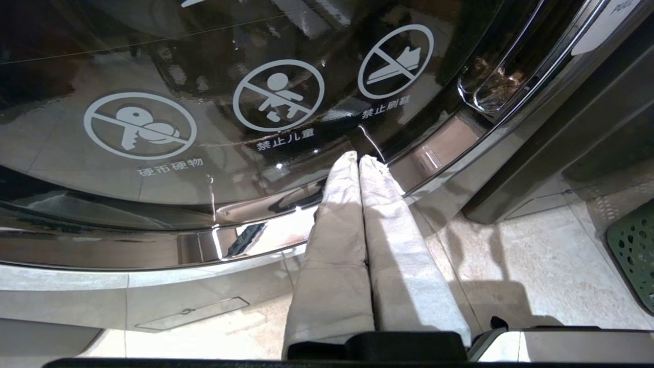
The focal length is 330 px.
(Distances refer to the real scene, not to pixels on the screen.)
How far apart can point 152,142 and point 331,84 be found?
10.8cm

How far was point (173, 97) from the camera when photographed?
0.169 meters

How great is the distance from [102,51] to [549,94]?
1.089 feet

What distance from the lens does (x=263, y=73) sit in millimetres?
174

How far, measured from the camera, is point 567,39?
229 millimetres

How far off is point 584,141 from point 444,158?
0.277 m

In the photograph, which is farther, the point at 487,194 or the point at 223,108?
the point at 487,194

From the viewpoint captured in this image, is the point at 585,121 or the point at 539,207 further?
the point at 539,207

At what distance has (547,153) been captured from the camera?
49.5 cm

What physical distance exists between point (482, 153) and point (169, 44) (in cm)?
30.4

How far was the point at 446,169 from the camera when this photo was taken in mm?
329

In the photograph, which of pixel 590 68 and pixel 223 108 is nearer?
pixel 223 108

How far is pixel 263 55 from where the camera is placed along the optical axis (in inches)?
6.51

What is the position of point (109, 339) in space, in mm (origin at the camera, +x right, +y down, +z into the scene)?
(-406, 289, 644)

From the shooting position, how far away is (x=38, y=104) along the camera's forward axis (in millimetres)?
151

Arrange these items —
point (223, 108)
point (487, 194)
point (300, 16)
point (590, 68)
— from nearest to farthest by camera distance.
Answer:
1. point (300, 16)
2. point (223, 108)
3. point (590, 68)
4. point (487, 194)

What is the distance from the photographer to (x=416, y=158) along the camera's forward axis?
0.327 m

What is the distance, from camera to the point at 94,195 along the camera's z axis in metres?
0.211

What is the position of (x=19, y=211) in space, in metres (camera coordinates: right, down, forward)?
(-0.182, 0.014, 0.204)

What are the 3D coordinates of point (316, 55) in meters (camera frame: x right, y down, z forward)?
(-0.003, -0.070, 0.176)

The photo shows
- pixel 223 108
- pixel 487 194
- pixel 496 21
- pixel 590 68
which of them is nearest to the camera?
pixel 223 108

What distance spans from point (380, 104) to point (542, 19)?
0.126 m

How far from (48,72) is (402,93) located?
0.639 feet
